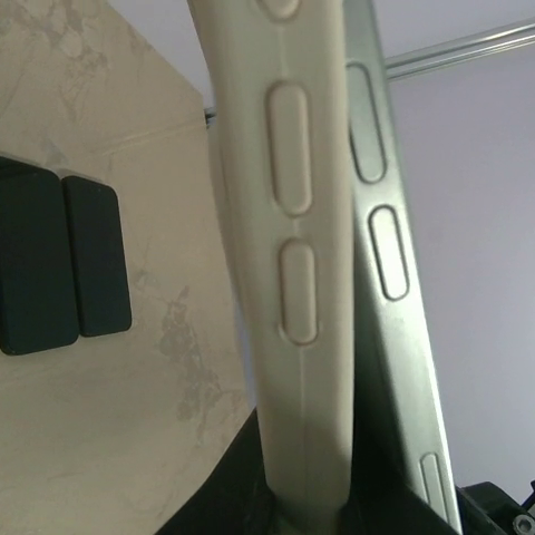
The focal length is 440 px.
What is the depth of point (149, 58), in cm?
59.8
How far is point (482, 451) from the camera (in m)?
0.716
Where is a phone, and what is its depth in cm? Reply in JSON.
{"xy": [37, 317], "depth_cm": 32.6}
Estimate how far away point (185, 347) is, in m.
0.550
